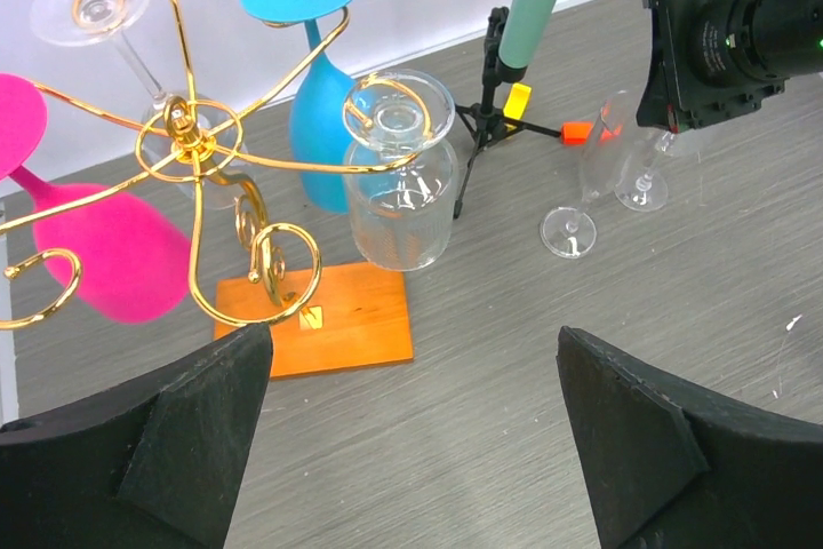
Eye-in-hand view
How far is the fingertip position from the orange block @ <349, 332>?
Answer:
Estimated at 39.0 centimeters.
